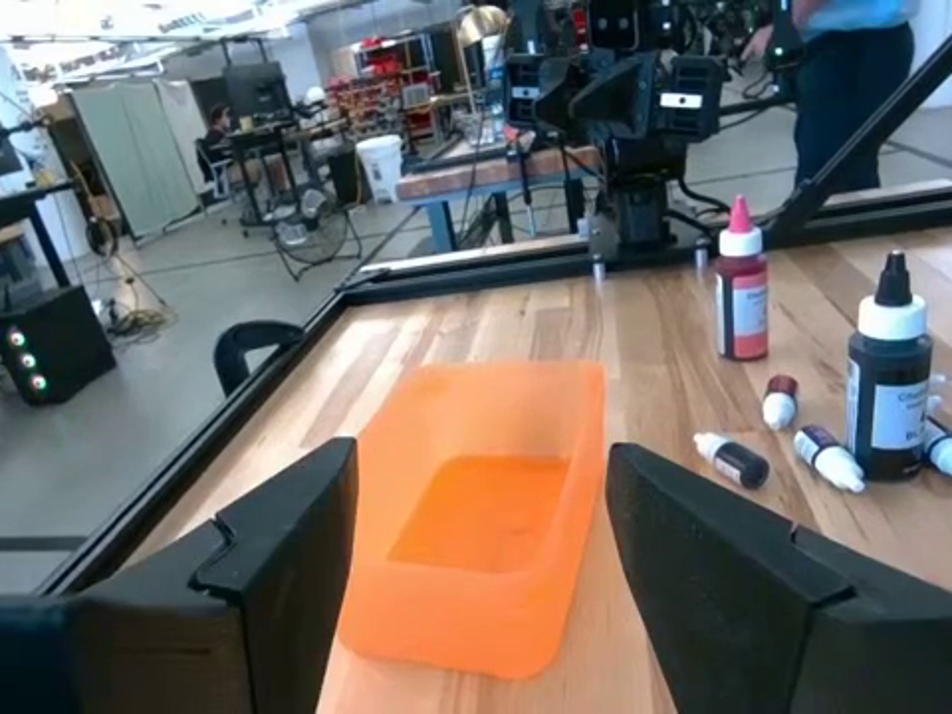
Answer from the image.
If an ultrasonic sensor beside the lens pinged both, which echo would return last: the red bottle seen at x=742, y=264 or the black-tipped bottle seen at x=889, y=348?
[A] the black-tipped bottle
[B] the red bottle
B
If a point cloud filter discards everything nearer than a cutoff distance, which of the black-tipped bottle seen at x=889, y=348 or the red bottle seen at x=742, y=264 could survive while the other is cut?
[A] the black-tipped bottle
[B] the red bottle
B
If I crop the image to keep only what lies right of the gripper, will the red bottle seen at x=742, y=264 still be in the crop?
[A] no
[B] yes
B
